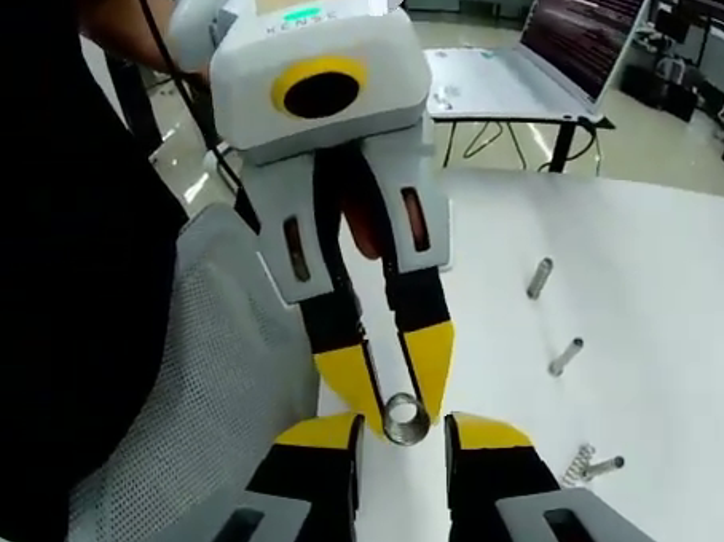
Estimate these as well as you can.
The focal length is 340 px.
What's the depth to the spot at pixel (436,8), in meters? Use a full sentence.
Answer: Seen from the camera, the spot at pixel (436,8) lies at a depth of 4.193 meters.
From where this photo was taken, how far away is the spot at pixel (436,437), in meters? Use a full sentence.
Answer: Looking through the camera, the spot at pixel (436,437) is about 0.268 meters away.
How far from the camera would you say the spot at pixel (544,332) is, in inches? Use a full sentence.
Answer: From where the picture was taken, the spot at pixel (544,332) is about 12.7 inches away.
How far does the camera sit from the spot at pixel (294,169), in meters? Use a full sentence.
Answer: The spot at pixel (294,169) appears at a camera distance of 0.134 meters.
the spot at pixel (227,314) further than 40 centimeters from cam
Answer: no
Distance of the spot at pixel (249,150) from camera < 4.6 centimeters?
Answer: no
